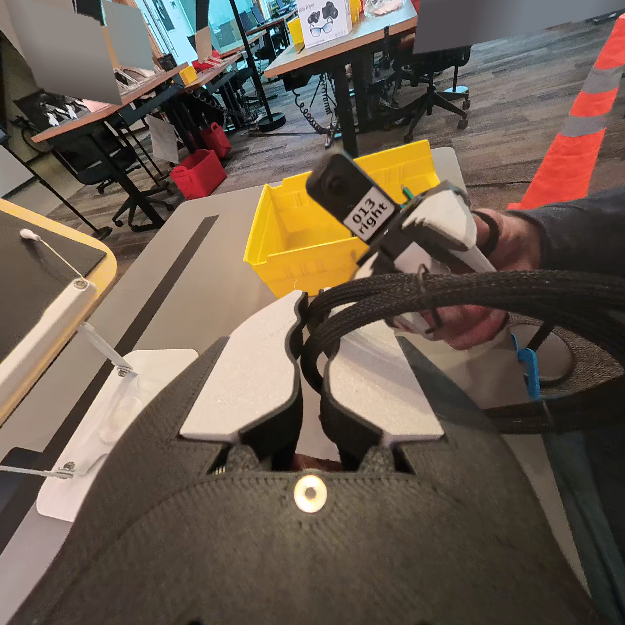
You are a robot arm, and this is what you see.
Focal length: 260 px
Q1. Depth to the spot at pixel (286, 76), please. [inches] No need to be exact. Reply in plain English.
A1. Approximately 58 inches.

Q2. is the spot at pixel (308, 447) closer than 7 inches to the camera
A2. No.

Q3. The spot at pixel (510, 203) — depth? [inches] No need to be exact. Reply in plain English.
A3. Around 53 inches.

Q4. Measured from the camera, is the spot at pixel (227, 263) farther than the spot at pixel (91, 401)?
A4. Yes.

Q5. what is distance of the spot at pixel (277, 244) to the camera
[inches] No need to be exact. Reply in plain English.
A5. About 18 inches from the camera.

Q6. Is the spot at pixel (195, 532) at less than 3 inches from the camera?
A6. Yes.

Q7. If you measured straight from the spot at pixel (308, 447) to the spot at pixel (227, 263) with a ruler, what would you get? [inches] No need to be exact. Reply in plain English.
A7. About 16 inches.

